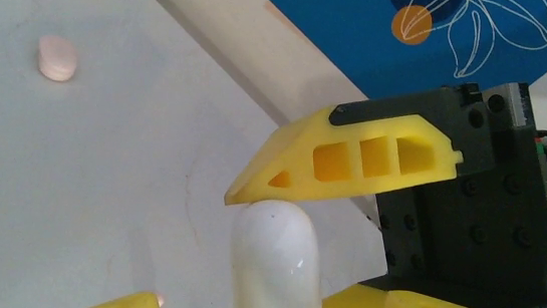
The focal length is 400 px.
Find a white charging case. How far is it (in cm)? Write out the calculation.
Pixel: (275, 297)
Endpoints: (233, 297), (321, 293)
Size in the image = √((321 − 233)² + (297 − 293)²) = 88 px
Real size ≈ 2.2 cm
Distance from the camera = focal length × real size ÷ size in the image = 400 × 2.2 ÷ 88 = 10.0 cm
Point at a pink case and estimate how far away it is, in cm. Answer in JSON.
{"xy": [57, 58], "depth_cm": 46.2}
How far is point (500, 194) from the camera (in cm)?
12.2
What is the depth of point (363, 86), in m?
0.692
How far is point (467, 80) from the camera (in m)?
0.615
